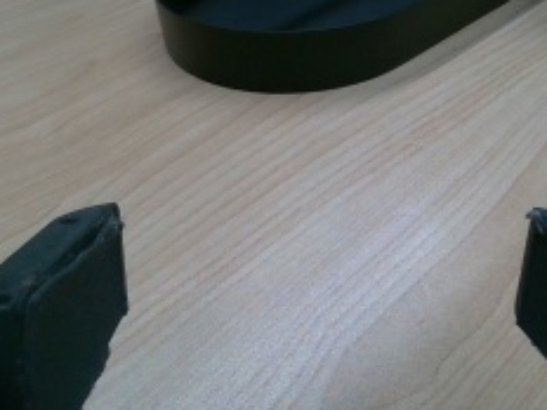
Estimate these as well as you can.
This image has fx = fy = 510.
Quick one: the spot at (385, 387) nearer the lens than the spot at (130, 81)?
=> Yep.
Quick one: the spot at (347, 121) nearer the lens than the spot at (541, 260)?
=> Nope.
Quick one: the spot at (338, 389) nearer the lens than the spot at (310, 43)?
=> Yep.
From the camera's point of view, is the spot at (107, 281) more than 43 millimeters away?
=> Yep.
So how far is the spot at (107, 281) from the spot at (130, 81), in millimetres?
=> That's roughly 194 millimeters.
